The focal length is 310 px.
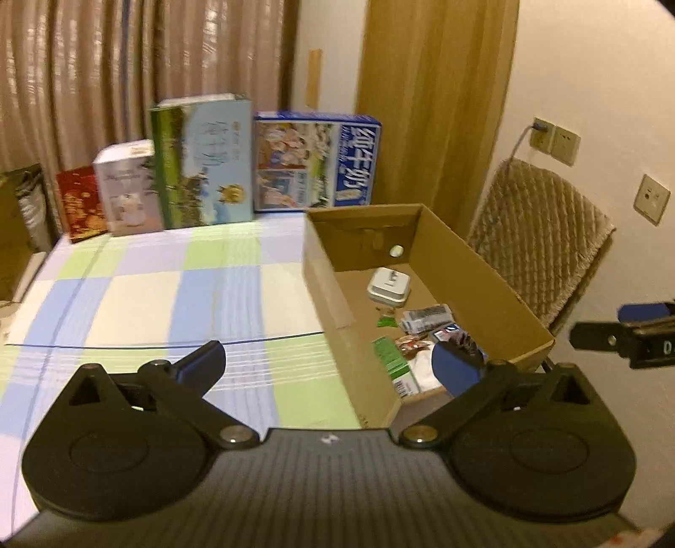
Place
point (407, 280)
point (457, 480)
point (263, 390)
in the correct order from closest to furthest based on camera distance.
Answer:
1. point (457, 480)
2. point (263, 390)
3. point (407, 280)

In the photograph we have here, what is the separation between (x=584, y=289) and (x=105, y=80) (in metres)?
2.01

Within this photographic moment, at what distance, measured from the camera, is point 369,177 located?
0.73 meters

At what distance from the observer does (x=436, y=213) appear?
0.99 metres

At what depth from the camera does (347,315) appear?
0.33 metres

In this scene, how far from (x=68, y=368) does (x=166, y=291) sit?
0.22m

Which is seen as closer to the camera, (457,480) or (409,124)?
(457,480)

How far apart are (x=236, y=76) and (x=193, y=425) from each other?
1587 millimetres

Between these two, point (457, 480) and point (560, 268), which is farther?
point (560, 268)

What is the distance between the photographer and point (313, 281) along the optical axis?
482mm

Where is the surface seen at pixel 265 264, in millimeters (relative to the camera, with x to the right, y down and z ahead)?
(-118, -4, 576)

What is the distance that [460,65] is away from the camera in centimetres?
69.8

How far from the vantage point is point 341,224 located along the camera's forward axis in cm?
51.0

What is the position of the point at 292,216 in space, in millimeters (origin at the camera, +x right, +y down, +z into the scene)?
(-85, -117, 728)

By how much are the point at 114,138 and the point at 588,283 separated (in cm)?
196.4

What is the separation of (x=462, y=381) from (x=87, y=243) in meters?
0.77

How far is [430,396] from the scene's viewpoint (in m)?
0.24

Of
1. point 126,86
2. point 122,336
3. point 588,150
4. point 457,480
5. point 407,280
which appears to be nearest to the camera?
point 457,480

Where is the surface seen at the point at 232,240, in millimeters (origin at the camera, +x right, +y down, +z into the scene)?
(-200, -55, 630)

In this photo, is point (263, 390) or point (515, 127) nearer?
point (263, 390)

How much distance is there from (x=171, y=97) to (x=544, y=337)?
1603mm

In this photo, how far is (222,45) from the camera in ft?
3.67

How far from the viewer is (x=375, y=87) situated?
0.69m
